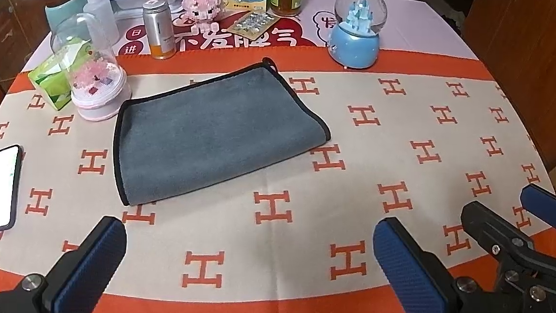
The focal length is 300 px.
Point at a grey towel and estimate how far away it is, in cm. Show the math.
Position in the image: (217, 129)
Opposite edges: (113, 160), (302, 102)
Apparent span = sqrt((302 - 113)^2 + (160 - 102)^2) = 198 px
Physical span ≈ 29.9 cm
Depth = focal length * physical span / apparent span = 300 * 29.9 / 198 = 45.3 cm
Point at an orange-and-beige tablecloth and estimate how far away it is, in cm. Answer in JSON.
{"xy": [345, 195], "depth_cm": 37.9}
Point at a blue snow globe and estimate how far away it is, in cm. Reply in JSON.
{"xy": [356, 29], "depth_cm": 49.1}
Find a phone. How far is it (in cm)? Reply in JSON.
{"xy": [3, 188], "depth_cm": 36.3}
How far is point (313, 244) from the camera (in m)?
0.339
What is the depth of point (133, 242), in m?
0.338
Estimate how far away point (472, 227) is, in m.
0.122
